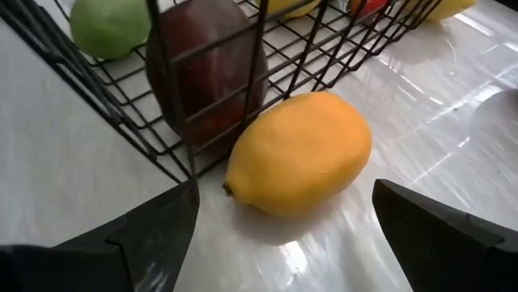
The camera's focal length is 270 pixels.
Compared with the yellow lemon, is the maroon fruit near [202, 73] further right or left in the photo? Left.
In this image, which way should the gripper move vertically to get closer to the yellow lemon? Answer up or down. Up.
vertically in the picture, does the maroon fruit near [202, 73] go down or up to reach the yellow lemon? Down.
